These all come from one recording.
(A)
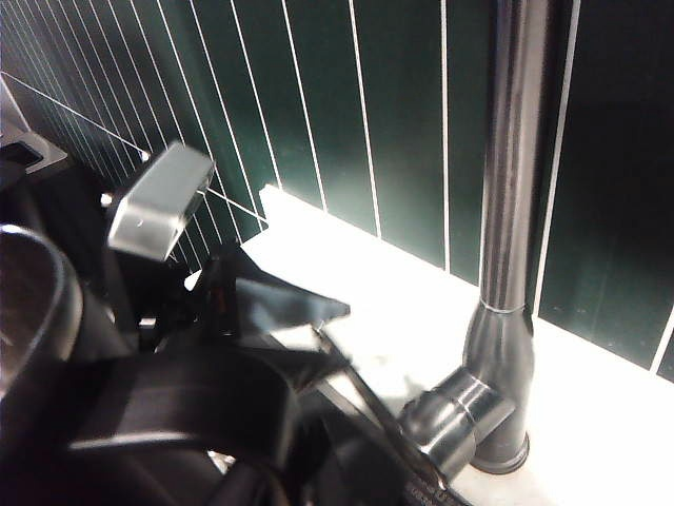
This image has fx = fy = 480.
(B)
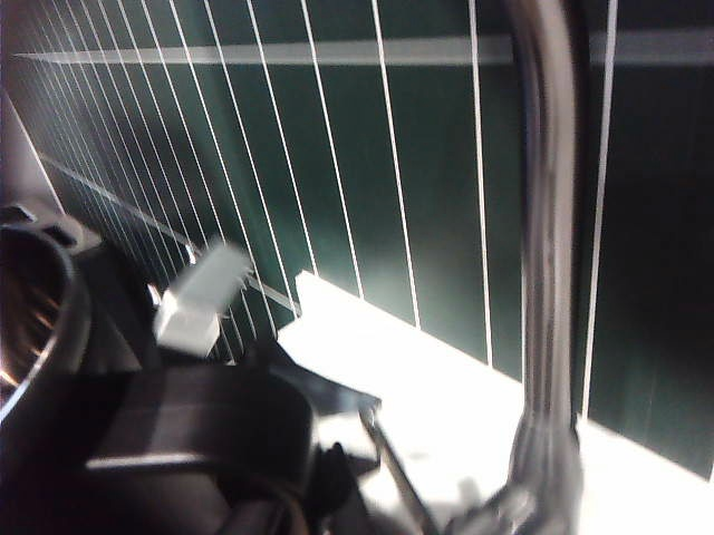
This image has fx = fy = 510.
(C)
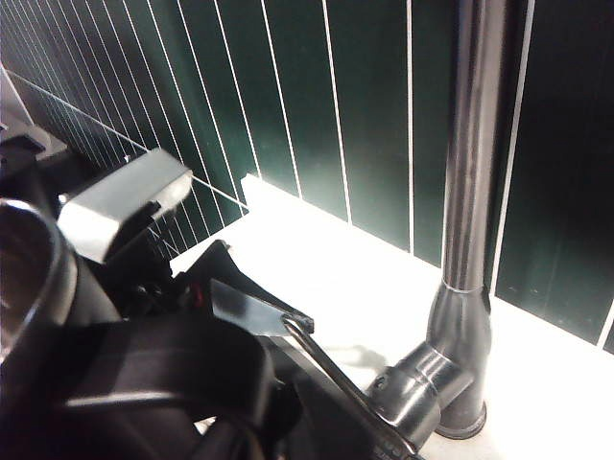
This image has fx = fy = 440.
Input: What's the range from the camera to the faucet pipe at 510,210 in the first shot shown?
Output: around 20.2 cm
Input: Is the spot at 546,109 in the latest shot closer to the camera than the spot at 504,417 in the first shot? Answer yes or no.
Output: yes
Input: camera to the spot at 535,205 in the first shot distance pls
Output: around 20.7 cm
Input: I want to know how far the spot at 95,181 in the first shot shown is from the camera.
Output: around 117.5 cm
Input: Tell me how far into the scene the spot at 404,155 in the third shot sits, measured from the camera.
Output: around 34.0 cm
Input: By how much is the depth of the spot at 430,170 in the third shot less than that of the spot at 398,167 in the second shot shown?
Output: 5.1 cm
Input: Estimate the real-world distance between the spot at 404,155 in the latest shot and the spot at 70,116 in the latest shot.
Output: around 104.5 cm
